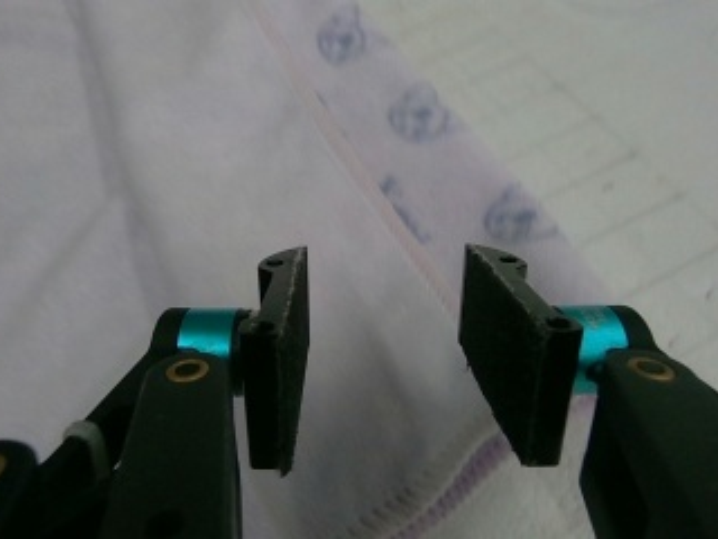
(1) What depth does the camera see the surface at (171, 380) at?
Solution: 0.066 metres.
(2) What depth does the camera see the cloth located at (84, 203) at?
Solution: 0.175 metres.
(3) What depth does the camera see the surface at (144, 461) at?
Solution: 0.052 metres.
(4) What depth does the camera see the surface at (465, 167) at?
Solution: 0.166 metres.
